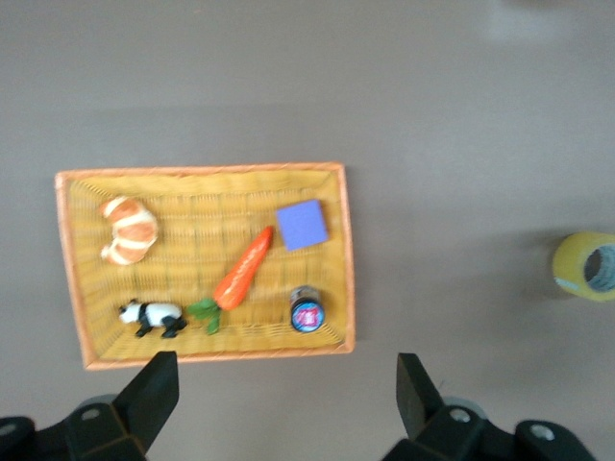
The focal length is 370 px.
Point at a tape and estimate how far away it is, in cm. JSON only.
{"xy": [583, 259], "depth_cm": 59.4}
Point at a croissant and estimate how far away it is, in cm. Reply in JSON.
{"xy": [135, 228], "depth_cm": 52.4}
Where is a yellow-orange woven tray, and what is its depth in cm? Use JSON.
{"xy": [209, 210], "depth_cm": 57.9}
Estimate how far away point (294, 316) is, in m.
0.519
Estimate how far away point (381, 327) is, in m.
0.629
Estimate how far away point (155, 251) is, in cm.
57.7
